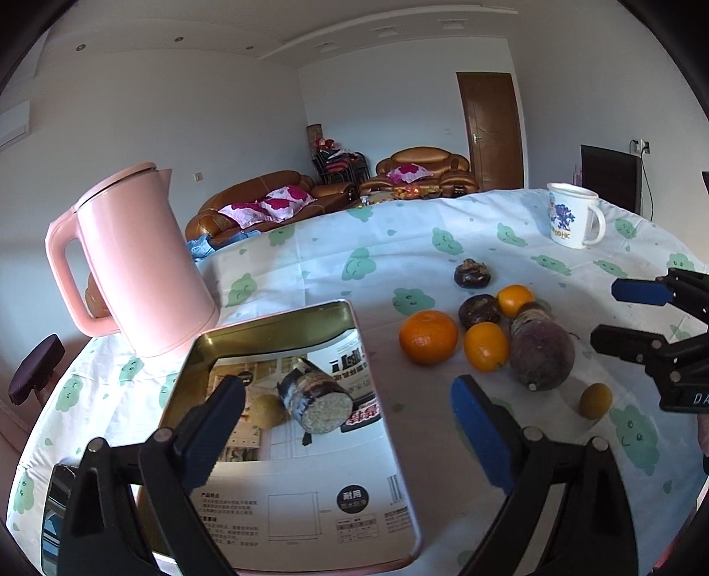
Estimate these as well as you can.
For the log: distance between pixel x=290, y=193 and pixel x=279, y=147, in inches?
About 48.8 inches.

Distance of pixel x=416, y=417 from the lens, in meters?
About 0.171 meters.

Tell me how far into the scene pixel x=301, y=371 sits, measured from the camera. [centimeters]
About 17.8 centimeters.

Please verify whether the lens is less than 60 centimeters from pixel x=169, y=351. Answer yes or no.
Yes.

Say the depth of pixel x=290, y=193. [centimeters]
About 286.2 centimeters.

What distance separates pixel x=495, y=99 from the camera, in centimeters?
About 275.3 centimeters.

